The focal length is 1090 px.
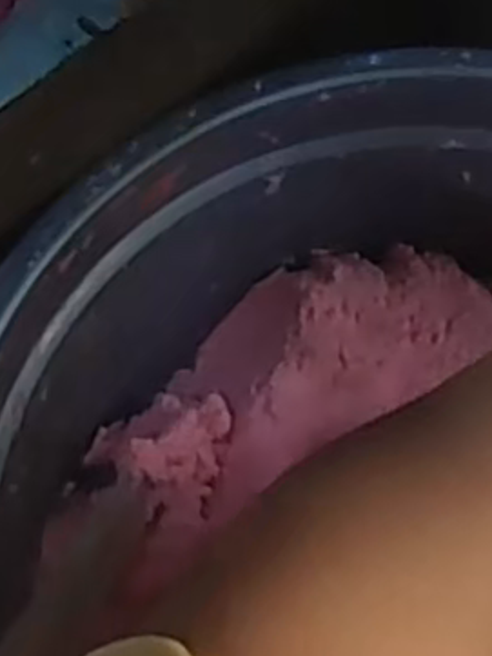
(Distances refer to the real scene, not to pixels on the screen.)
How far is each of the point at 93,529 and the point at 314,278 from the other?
0.555 feet

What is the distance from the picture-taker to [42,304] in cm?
43.7

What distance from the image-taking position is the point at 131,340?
51.7cm

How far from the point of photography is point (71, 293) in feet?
1.486

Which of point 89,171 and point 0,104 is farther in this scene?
point 89,171

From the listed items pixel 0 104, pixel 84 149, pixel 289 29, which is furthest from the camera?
pixel 289 29

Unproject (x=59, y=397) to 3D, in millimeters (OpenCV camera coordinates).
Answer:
(-81, 30, 476)

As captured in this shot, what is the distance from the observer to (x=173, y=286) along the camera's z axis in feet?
1.719

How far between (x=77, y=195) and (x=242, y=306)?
158 millimetres

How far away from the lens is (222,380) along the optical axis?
579 millimetres

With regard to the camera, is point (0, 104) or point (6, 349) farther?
point (6, 349)

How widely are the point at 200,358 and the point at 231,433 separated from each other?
0.062 m

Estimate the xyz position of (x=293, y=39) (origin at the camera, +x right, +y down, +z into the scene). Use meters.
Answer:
(0.021, -0.126, 0.469)

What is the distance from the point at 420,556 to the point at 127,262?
9.18 inches

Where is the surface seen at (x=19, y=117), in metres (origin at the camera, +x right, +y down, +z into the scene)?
(-0.082, -0.076, 0.386)

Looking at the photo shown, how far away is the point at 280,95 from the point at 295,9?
0.037 metres

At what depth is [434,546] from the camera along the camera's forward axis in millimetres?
280

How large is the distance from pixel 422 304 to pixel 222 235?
10.3 centimetres

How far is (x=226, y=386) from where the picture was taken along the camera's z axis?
577 millimetres

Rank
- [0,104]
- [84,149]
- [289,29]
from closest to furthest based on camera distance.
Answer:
1. [0,104]
2. [84,149]
3. [289,29]

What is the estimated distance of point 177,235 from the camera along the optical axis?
500mm

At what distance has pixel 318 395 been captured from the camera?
53.6 centimetres
